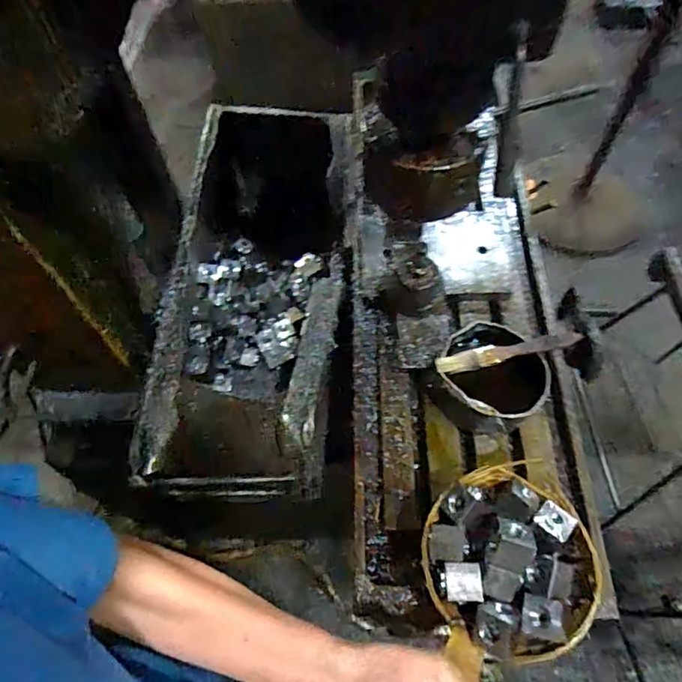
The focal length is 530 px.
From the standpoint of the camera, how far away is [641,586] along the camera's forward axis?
127.6 cm

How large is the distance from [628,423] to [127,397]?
1.387 m

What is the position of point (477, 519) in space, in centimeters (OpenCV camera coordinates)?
(11.5, 15.0, 44.6)

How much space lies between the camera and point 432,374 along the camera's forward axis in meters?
0.588

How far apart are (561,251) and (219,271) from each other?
57.10 inches

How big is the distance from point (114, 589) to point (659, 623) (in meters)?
1.330

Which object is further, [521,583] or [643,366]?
[643,366]

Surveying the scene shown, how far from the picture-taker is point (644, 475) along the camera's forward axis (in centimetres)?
141.3

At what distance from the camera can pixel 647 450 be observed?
1495 mm

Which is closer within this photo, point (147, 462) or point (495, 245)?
point (147, 462)

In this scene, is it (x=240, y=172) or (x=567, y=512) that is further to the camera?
(x=240, y=172)

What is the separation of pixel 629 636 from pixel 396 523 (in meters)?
1.044

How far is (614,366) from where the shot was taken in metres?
1.597

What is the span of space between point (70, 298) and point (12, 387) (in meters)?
0.274

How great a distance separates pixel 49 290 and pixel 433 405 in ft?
1.374

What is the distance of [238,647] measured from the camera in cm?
36.6

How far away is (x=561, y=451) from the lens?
56.4 cm

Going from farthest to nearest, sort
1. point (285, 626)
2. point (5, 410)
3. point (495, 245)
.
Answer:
point (5, 410), point (495, 245), point (285, 626)

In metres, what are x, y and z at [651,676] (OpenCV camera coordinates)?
(0.686, 0.741, 1.174)

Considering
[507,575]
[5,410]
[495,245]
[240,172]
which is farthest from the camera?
[240,172]

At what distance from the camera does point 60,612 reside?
11.17 inches

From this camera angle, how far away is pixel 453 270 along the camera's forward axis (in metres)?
0.653

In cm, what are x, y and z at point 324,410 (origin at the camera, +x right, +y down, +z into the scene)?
(-2.0, 8.6, 65.6)
